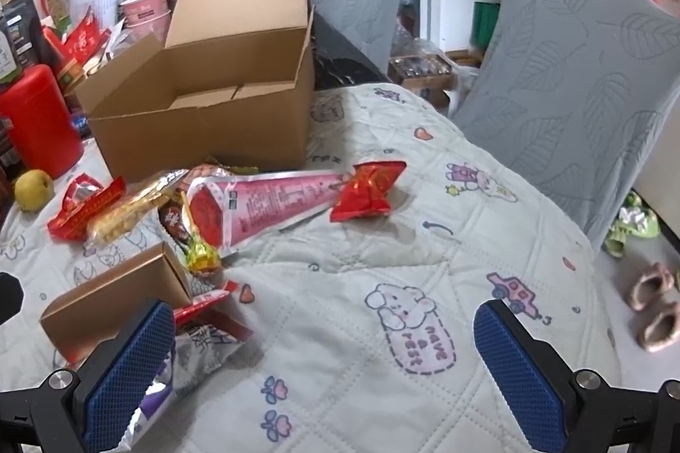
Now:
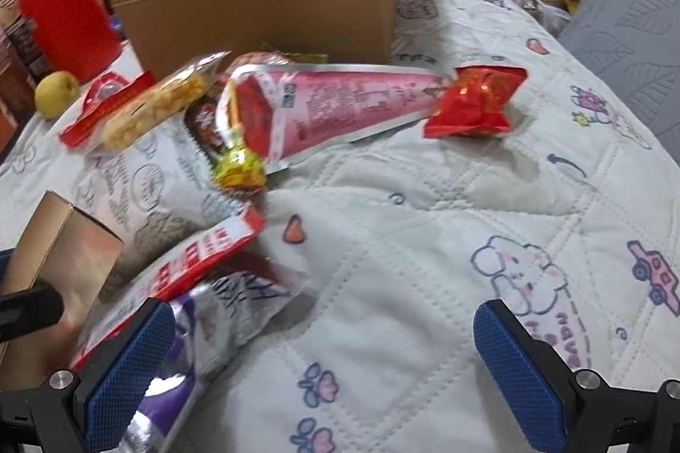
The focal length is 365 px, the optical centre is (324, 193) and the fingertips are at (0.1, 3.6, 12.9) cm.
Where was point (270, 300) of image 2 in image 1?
[227, 345]
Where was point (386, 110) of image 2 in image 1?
[303, 205]
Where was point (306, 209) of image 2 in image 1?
[252, 279]
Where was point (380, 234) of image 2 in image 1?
[303, 290]
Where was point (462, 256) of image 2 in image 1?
[359, 299]
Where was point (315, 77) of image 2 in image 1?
[250, 185]
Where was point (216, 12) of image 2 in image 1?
[172, 132]
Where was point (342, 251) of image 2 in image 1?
[280, 304]
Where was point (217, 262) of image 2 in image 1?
[194, 315]
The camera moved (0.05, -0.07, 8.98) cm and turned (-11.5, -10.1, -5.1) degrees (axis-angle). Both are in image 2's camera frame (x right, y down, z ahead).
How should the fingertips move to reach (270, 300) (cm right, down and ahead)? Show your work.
Same point in image 1: (227, 345)
Lens distortion: too large to triangulate
Depth ~ 14.9 cm
Right of the camera ~ -2.3 cm
Down from the camera ~ 4.6 cm
From the fingertips = (right, down, depth) - fingertips = (-2.3, 4.6, 14.9) - (0.1, 3.6, 12.9) = (-2.4, 1.0, 2.0) cm
Would the fingertips close on that exact spot? no
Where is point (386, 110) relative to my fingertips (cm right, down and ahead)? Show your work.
Same point in image 1: (303, 205)
Lens distortion: too large to triangulate
Depth ~ 21.8 cm
Right of the camera ~ 3.8 cm
Down from the camera ~ -5.1 cm
From the fingertips = (right, down, depth) - fingertips = (3.8, -5.1, 21.8) - (0.1, 3.6, 12.9) = (3.7, -8.7, 8.9) cm
Would the fingertips close on that exact spot? no
